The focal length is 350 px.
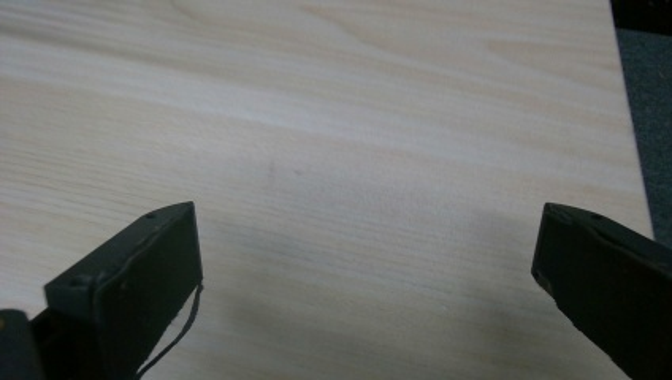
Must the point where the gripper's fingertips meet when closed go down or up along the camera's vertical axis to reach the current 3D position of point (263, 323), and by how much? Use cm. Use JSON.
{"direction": "down", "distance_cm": 3.3}

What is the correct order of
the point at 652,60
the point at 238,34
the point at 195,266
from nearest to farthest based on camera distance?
the point at 195,266 < the point at 238,34 < the point at 652,60

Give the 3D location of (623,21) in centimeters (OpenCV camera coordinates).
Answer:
(91.2, -53.6, 108.0)

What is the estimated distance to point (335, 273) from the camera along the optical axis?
11.3cm

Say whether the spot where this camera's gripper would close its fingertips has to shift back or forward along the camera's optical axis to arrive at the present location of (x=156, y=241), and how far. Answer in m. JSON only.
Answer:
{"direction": "back", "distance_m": 0.044}

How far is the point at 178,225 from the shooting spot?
0.08 metres

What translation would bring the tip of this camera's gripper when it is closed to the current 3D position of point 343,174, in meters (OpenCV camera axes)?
(-0.006, -0.014, 0.016)

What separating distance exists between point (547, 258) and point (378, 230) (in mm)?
51

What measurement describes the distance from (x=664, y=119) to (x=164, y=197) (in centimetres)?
125.3

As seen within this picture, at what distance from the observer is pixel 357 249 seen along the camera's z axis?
0.381ft

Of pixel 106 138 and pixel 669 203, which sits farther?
pixel 669 203

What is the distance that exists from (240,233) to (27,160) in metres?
0.09

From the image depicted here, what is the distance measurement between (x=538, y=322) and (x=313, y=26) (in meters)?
0.15

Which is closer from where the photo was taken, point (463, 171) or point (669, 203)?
point (463, 171)

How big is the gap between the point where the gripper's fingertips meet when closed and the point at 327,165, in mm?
28

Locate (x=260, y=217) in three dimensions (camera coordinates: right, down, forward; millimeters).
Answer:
(-26, 9, 121)

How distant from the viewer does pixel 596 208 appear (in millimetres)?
122

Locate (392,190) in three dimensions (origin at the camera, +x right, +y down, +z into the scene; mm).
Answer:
(21, 0, 126)

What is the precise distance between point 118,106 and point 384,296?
0.428 ft

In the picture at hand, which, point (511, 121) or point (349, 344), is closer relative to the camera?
point (349, 344)

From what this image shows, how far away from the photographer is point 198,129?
0.450ft

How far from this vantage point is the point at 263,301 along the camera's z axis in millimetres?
109

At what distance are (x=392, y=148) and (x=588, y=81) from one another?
0.308ft

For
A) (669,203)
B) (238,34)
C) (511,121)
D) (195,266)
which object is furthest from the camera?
(669,203)

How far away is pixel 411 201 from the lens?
0.12 meters

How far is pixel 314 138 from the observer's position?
5.33 inches

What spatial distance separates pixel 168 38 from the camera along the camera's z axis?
0.16 m
